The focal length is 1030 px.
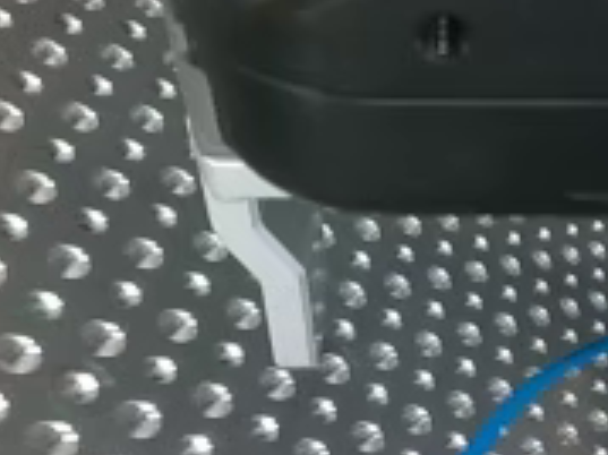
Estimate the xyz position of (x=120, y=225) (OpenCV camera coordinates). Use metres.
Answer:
(-0.043, 0.000, 0.252)

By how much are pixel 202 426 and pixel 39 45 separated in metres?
0.107

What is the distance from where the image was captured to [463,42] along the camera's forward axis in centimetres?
7.8

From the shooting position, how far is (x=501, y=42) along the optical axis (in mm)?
77

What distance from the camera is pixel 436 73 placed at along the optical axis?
0.262 feet

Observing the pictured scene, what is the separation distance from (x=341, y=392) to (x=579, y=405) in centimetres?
9.9

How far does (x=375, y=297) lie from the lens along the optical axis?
11.51 inches

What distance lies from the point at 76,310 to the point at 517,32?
0.561ft

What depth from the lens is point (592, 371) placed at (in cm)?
33.7

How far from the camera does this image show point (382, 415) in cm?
26.7

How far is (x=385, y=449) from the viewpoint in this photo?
0.854 ft

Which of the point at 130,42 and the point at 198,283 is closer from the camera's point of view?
the point at 198,283

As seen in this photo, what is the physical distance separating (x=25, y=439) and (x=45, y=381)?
0.56 inches

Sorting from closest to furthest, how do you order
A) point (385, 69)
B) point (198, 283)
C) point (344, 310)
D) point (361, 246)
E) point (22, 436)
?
point (385, 69)
point (22, 436)
point (198, 283)
point (344, 310)
point (361, 246)

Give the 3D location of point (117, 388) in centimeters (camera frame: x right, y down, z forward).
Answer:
(-4.0, 3.5, 22.5)

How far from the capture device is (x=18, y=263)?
0.754ft

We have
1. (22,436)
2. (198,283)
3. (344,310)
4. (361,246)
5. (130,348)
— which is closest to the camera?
(22,436)

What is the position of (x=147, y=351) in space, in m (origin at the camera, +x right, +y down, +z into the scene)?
(-0.035, 0.028, 0.236)

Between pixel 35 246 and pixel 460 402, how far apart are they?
4.97 inches

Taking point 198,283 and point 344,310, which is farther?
point 344,310

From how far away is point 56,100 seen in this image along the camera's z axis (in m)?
0.264

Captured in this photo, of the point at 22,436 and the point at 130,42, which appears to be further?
the point at 130,42
